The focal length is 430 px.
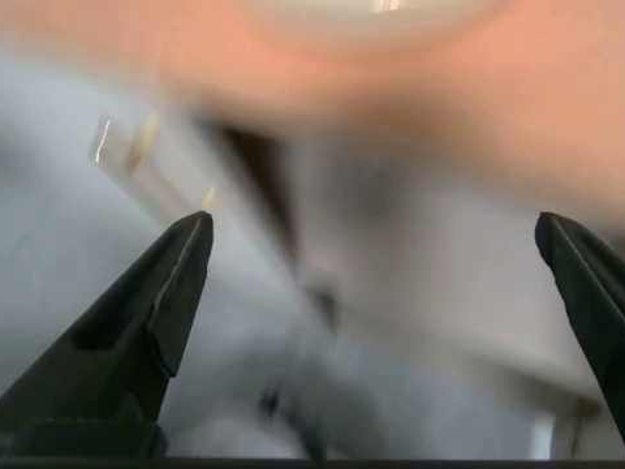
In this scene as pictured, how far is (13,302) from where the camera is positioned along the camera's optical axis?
68.6 cm

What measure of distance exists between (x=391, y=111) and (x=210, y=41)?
8.5 centimetres

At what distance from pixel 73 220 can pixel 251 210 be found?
1.591 ft

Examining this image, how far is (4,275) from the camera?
0.660 metres

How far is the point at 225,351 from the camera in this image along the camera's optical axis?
92.9cm

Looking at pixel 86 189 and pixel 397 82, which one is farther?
pixel 86 189

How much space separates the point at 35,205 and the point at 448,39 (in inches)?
26.95

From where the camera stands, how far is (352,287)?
1.636 feet

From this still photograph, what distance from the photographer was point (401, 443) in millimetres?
772

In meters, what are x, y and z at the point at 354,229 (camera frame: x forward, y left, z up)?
(0.524, -0.053, 0.006)

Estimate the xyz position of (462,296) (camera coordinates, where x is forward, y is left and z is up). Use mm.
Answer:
(467, -169, -69)

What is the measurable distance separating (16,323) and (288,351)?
1.537 feet

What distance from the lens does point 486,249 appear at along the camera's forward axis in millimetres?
478

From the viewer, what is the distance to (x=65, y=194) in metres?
0.648

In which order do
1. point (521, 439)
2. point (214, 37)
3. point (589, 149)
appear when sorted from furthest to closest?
1. point (521, 439)
2. point (214, 37)
3. point (589, 149)

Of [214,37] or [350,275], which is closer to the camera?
[214,37]

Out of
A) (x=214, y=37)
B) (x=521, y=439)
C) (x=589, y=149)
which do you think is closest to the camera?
(x=589, y=149)

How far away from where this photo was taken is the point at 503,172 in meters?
0.127

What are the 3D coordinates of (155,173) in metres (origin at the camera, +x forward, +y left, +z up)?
(0.317, 0.113, 0.044)

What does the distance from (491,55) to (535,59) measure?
15mm

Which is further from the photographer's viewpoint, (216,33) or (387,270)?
(387,270)

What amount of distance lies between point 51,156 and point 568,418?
0.699 m

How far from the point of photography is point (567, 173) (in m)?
0.123
